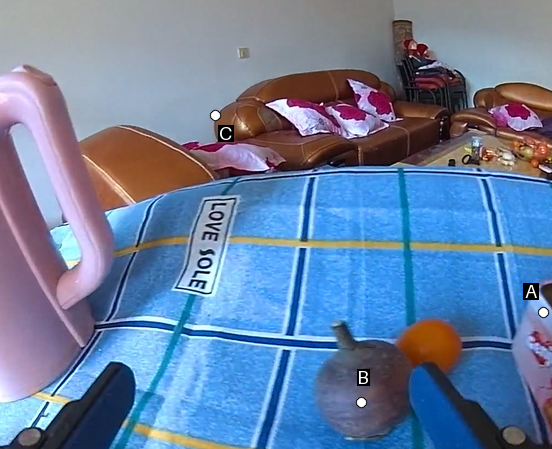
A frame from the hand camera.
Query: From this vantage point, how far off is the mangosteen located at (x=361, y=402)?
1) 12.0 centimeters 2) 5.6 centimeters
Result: 1
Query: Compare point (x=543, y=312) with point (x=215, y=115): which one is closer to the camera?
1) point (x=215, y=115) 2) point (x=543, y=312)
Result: 2
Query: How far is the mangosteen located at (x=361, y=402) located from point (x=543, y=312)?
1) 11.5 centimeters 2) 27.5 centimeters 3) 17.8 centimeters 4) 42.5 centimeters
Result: 1
